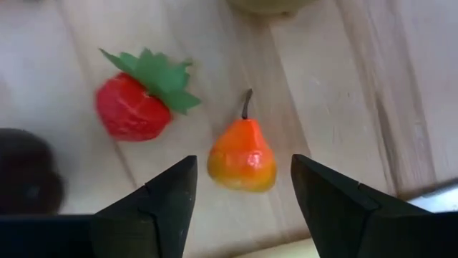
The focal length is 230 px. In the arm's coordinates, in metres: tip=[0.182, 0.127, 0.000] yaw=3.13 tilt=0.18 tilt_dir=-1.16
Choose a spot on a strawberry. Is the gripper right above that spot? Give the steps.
Strawberry: at (136, 108)
Spot straight below the gripper: (250, 167)
Offset right in the picture ≈ -0.046 m
Offset up in the picture ≈ 0.028 m
Picture right, in the arm's axes = (cos(yaw), sin(yaw)) = (cos(3.13), sin(3.13)) = (-1.000, 0.012)
Picture up, in the arm's axes = (-sin(yaw), cos(yaw)) = (-0.012, -1.000)
Move = offset right * picture right + offset up * picture up = -0.046 * (-1.000, 0.012) + 0.028 * (-0.012, -1.000) = (0.046, -0.029) m
New position = tip + move = (0.182, 0.127) + (0.046, -0.029) = (0.228, 0.098) m
Distance to move = sqrt(0.046^2 + (-0.029)^2) = 0.054 m
Lined up (within 0.02 m)? 0.054 >= 0.02, so no
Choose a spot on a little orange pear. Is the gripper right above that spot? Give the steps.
Little orange pear: at (242, 159)
Spot straight below the gripper: (250, 167)
Offset right in the picture ≈ -0.003 m
Offset up in the picture ≈ 0.009 m
Picture right, in the arm's axes = (cos(yaw), sin(yaw)) = (cos(3.13), sin(3.13)) = (-1.000, 0.012)
Picture up, in the arm's axes = (-sin(yaw), cos(yaw)) = (-0.012, -1.000)
Move = offset right * picture right + offset up * picture up = -0.003 * (-1.000, 0.012) + 0.009 * (-0.012, -1.000) = (0.003, -0.009) m
New position = tip + move = (0.182, 0.127) + (0.003, -0.009) = (0.185, 0.118) m
Distance to move = sqrt(0.003^2 + (-0.009)^2) = 0.009 m
Lined up (within 0.02 m)? 0.009 < 0.02, so yes
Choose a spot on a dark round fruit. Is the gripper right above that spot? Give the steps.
Dark round fruit: at (24, 179)
Spot straight below the gripper: (250, 167)
Offset right in the picture ≈ -0.094 m
Offset up in the picture ≈ -0.001 m
Picture right, in the arm's axes = (cos(yaw), sin(yaw)) = (cos(3.13), sin(3.13)) = (-1.000, 0.012)
Picture up, in the arm's axes = (-sin(yaw), cos(yaw)) = (-0.012, -1.000)
Move = offset right * picture right + offset up * picture up = -0.094 * (-1.000, 0.012) + (-0.001) * (-0.012, -1.000) = (0.094, 0.000) m
New position = tip + move = (0.182, 0.127) + (0.094, 0.000) = (0.276, 0.127) m
Distance to move = sqrt(0.094^2 + 0.000^2) = 0.094 m
Lined up (within 0.02 m)? 0.094 >= 0.02, so no
